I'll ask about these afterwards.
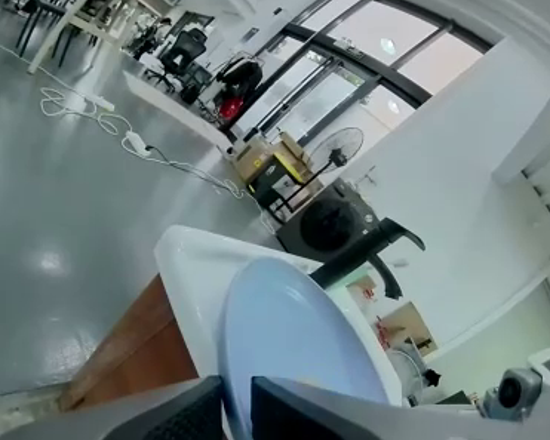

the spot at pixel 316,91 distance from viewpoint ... 3.70 meters.
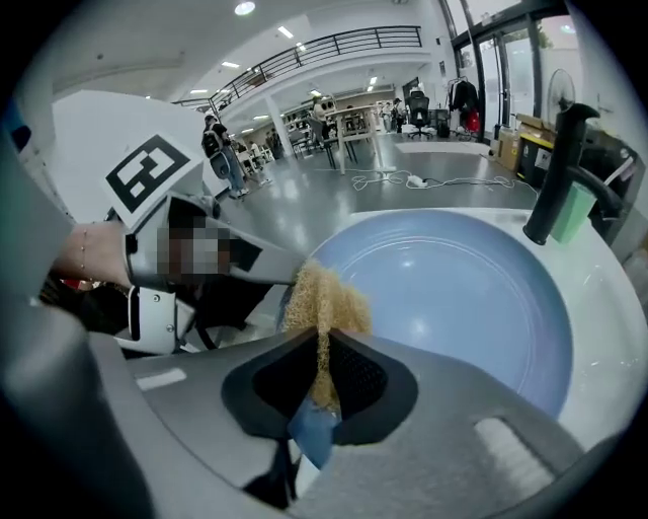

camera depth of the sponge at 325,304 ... 0.11 meters.
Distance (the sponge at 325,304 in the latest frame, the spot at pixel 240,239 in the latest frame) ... 0.07 meters.
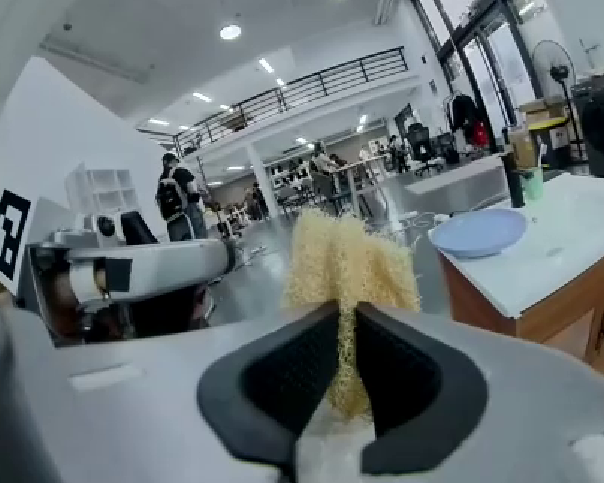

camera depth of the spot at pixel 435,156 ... 4.38 meters.
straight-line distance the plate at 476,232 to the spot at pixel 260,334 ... 0.62 meters.
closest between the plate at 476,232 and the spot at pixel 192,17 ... The plate at 476,232.
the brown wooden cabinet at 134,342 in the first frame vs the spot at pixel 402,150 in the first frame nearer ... The brown wooden cabinet at 134,342 in the first frame.
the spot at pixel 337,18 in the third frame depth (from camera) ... 4.24 meters.
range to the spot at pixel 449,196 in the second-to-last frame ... 0.99 meters.
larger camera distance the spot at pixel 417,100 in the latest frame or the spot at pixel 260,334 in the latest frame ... The spot at pixel 417,100 in the latest frame.
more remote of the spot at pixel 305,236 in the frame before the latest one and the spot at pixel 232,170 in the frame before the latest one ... The spot at pixel 232,170 in the frame before the latest one.
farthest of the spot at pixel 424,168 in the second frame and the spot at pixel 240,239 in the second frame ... The spot at pixel 424,168 in the second frame.
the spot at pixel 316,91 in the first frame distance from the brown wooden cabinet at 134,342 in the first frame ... 4.29 meters.
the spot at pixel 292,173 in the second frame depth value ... 2.63 meters.
